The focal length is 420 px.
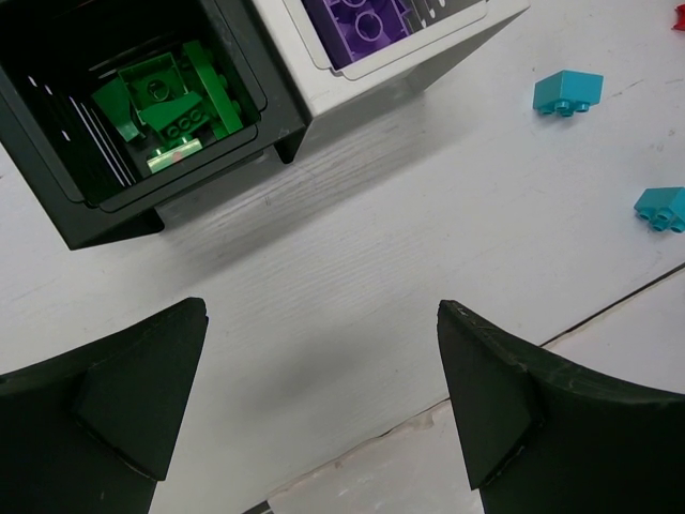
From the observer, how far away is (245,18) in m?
0.163

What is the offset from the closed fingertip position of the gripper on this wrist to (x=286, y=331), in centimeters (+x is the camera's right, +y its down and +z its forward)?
(-3.0, 3.5, 16.2)

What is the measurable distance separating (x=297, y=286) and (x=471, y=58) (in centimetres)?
21.2

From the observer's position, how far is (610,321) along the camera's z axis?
13.59 inches

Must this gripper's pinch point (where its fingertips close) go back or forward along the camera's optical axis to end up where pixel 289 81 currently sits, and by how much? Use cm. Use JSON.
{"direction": "forward", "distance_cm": 2.0}

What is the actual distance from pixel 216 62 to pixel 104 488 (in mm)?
214

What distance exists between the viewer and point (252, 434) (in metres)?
0.317

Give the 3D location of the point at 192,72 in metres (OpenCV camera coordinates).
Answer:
(-0.082, -0.109, 0.241)

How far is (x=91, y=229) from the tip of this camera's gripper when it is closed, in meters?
0.095

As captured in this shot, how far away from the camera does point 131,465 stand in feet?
0.322

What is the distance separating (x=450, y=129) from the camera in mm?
311

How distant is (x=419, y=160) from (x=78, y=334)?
0.894ft

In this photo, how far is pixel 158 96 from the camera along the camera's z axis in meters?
0.243

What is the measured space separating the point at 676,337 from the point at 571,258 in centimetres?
12.3

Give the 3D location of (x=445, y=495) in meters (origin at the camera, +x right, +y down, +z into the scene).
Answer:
(0.092, 0.192, 0.342)

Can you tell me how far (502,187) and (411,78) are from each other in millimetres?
108

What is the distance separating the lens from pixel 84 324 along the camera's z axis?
29.0cm

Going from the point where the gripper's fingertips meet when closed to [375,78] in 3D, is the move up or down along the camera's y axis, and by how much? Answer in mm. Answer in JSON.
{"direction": "up", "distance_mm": 91}

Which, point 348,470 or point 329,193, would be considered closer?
point 329,193

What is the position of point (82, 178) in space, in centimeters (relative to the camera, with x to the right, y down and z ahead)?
(-10.2, -3.4, 16.9)

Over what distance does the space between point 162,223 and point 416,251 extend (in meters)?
0.184

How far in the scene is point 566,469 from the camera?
0.066m

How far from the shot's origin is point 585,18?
1.039 feet

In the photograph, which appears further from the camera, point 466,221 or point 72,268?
point 466,221

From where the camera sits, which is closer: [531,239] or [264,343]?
[264,343]
